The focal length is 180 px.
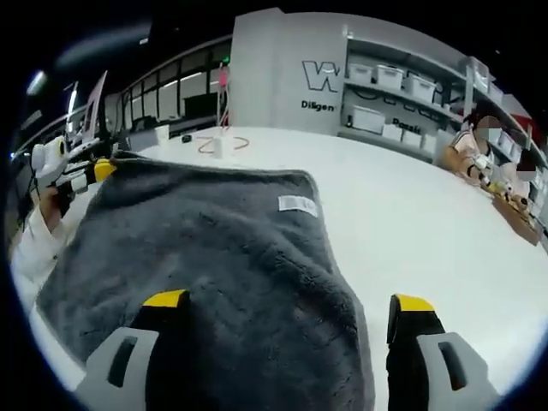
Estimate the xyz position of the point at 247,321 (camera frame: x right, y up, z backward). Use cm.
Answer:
(-2.4, -7.5, -10.8)

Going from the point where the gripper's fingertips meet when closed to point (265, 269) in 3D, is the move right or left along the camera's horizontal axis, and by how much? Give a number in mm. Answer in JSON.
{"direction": "left", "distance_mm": 25}

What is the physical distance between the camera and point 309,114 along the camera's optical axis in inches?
88.89

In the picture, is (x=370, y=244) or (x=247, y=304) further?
(x=370, y=244)

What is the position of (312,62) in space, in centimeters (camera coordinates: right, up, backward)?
(40.1, 207.4, -182.7)

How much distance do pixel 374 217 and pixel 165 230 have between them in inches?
10.97

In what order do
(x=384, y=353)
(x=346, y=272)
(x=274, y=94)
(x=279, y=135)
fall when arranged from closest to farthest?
1. (x=384, y=353)
2. (x=346, y=272)
3. (x=279, y=135)
4. (x=274, y=94)

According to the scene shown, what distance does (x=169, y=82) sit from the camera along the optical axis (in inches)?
110.33

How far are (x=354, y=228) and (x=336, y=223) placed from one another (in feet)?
0.08

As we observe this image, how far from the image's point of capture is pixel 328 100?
206.7 centimetres

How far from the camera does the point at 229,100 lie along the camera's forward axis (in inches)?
87.35

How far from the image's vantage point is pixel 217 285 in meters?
0.13

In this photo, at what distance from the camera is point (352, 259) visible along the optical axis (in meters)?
0.18

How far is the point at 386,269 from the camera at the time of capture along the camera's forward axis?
0.16 meters

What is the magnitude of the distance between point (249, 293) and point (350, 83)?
2071 mm

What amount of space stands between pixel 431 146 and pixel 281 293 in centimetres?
244.2

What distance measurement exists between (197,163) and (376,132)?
205.7 cm

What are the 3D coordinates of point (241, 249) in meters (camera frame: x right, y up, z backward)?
(-0.037, -0.033, -0.157)

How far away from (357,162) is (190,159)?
47.5 centimetres

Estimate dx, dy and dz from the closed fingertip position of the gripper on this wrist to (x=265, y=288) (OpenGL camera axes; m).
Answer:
(-0.024, -0.003, -0.002)

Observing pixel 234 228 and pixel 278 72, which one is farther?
pixel 278 72

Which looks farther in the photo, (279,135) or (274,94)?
(274,94)

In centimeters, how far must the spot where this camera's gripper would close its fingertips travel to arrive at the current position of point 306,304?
1.6

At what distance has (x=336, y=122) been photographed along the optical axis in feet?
7.16

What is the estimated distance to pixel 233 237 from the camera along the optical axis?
166 mm

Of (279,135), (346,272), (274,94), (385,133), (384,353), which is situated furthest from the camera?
(274,94)

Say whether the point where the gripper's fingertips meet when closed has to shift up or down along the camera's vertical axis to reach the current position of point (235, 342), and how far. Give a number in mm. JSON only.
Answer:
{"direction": "down", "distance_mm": 28}
